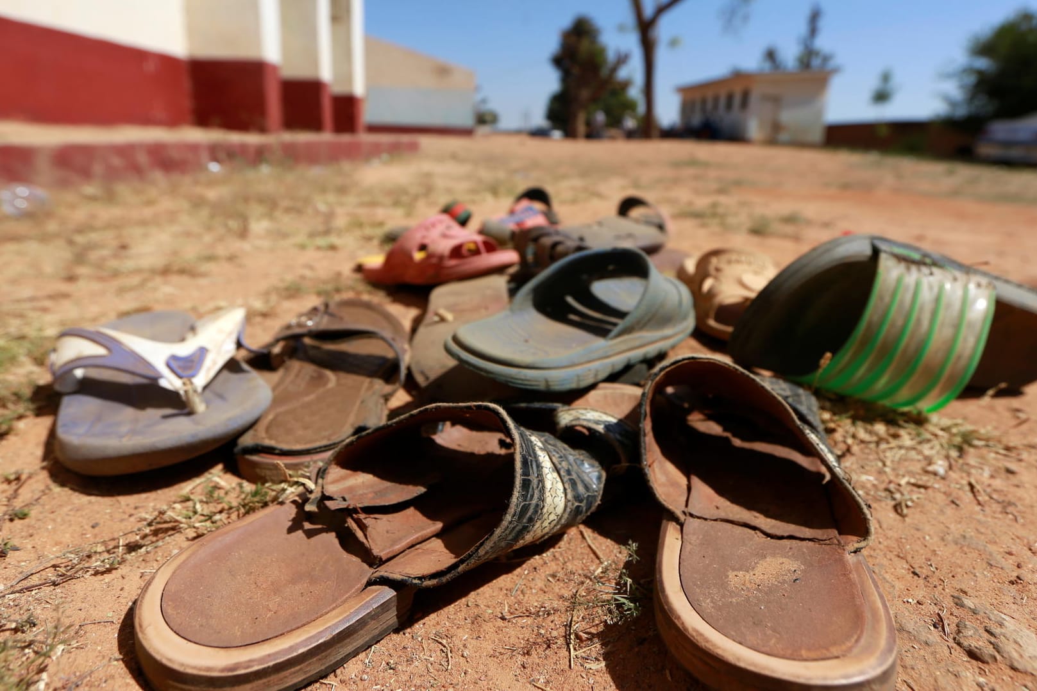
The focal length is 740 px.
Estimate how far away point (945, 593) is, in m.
0.433
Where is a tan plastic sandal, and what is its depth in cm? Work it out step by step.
Pixel: (725, 286)
Edge pixels: (696, 324), (755, 252)
Size in pixels = √((755 − 696)² + (324 − 252)²) = 93 px
True size ≈ 9.8 cm
Distance = focal length × true size ÷ size in pixels = 740 × 9.8 ÷ 93 = 78.0 cm
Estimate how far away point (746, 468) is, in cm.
51.0
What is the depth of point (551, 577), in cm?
45.2
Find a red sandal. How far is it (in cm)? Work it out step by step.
Pixel: (438, 255)
Edge pixels: (361, 263), (514, 250)
Size in pixels = √((514 − 361)² + (263 − 250)²) = 154 px
True size ≈ 17.7 cm
Distance = focal length × true size ÷ size in pixels = 740 × 17.7 ÷ 154 = 85.1 cm
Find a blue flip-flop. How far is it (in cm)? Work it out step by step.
Pixel: (151, 391)
Edge pixels: (57, 413), (248, 368)
Size in pixels = √((248 − 57)² + (413 − 368)²) = 196 px
True size ≈ 14.6 cm
Distance = focal length × true size ÷ size in pixels = 740 × 14.6 ÷ 196 = 55.1 cm
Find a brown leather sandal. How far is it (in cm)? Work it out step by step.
Pixel: (324, 386)
Edge pixels: (253, 481), (384, 309)
Size in pixels = √((384 − 253)² + (481 − 309)²) = 216 px
True size ≈ 18.0 cm
Distance = focal length × true size ÷ size in pixels = 740 × 18.0 ÷ 216 = 61.7 cm
